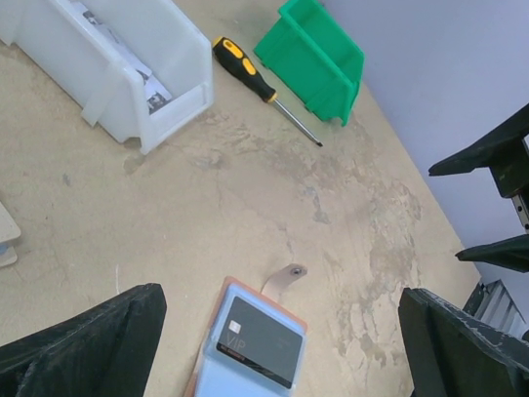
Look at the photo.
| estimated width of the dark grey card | 51 mm |
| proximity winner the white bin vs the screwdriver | the white bin |
